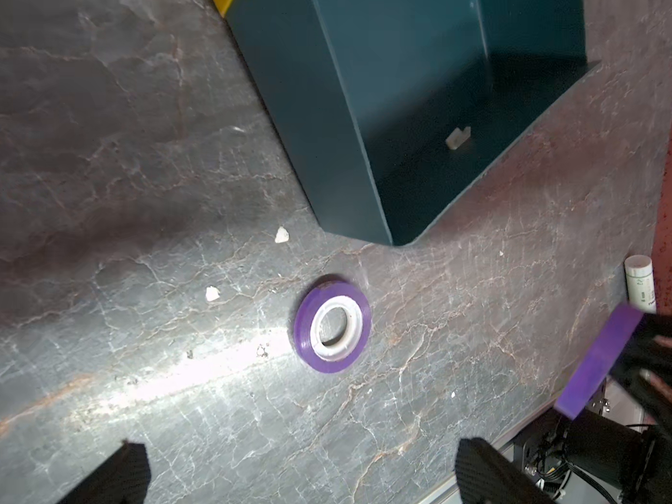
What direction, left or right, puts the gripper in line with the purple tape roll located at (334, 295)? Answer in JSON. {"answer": "right"}
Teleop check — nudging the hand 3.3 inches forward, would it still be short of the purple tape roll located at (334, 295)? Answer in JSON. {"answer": true}
